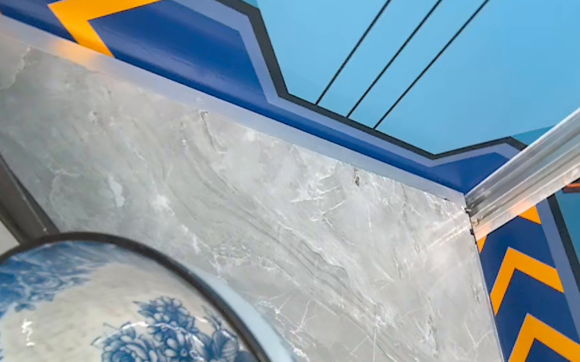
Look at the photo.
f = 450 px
The spot at <572, 4> has a depth from the camera of 0.385 m.
The real-world distance between the spot at <396, 311> and the spot at <531, 230> is approximately 0.239 m.
Comparing the spot at <500, 198> and the spot at <393, 263>, the smaller distance from the camera belongs to the spot at <393, 263>.
The range from the camera to the spot at <389, 286> is 0.407 m.
